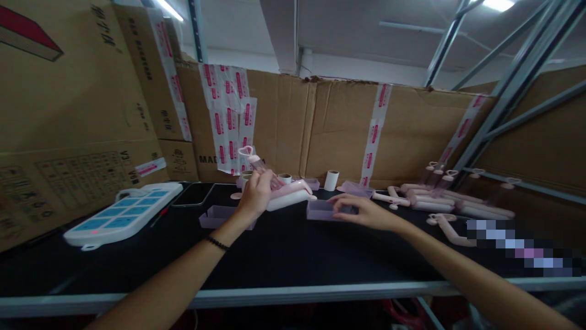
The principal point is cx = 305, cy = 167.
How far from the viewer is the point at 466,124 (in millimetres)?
556

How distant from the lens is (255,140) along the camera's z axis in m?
0.51

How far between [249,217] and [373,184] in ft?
1.80

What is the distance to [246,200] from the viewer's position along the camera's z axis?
26.0 centimetres

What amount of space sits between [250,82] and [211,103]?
0.474 ft

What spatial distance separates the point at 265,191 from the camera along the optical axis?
0.26m

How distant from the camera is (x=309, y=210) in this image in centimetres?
35.7

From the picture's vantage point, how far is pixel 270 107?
46.6 centimetres

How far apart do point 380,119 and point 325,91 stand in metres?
0.23

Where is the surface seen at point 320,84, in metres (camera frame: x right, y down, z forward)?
(0.047, -0.333, 0.453)

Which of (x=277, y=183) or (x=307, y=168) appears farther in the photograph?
(x=307, y=168)

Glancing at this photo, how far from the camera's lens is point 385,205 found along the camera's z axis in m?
0.54

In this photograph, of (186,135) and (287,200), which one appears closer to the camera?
(287,200)

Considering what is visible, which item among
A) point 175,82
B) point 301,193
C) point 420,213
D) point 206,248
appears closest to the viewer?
point 206,248

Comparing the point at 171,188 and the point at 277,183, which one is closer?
the point at 277,183

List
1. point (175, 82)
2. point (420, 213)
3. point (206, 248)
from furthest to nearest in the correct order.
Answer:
1. point (420, 213)
2. point (175, 82)
3. point (206, 248)

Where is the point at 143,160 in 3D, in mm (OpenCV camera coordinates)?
(-504, -27, 464)

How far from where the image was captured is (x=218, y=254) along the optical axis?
0.712 feet

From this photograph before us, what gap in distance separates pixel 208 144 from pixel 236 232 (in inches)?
16.79

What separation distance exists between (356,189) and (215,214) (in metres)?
0.47

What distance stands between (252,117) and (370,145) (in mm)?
435

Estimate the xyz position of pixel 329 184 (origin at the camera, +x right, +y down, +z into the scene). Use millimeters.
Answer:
(95, 90, 588)

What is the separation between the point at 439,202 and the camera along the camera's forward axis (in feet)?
1.61
